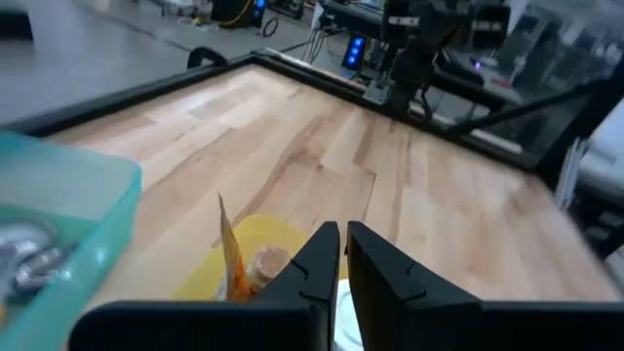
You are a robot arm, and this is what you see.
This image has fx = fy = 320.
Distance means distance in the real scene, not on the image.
What's the distance between the spot at (551, 182) and the spot at (237, 201)? Answer: 69.3 cm.
Compute the norm of the vector from the spot at (80, 214) to the spot at (122, 169). Answer: 6.8 cm.
delta depth the spot at (348, 175) vs the spot at (237, 201)? Answer: 11.9 cm.
40 cm: is the spot at (551, 182) farther than that from the camera? (yes/no) Answer: Yes.
Distance of the spot at (266, 74) from the lens? Answer: 73.1 cm.
camera to the spot at (31, 267) longer than camera to the spot at (80, 214)? (yes/no) Answer: No.
